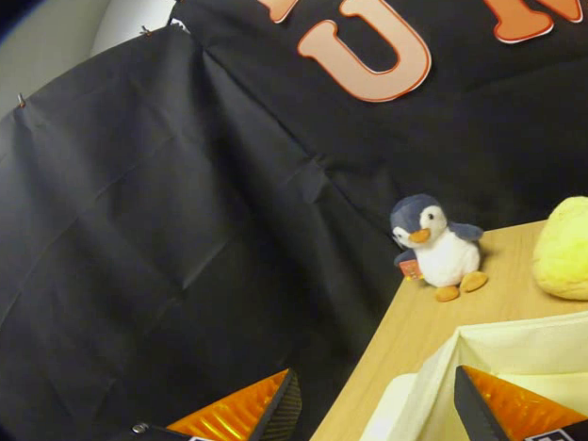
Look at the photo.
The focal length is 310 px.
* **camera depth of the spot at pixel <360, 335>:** 94.3 centimeters
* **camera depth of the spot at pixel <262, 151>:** 96.1 centimeters
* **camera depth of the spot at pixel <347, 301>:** 95.2 centimeters
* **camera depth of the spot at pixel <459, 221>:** 75.7 centimeters
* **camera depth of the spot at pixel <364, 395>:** 45.1 centimeters
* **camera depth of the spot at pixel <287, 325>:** 90.0 centimeters
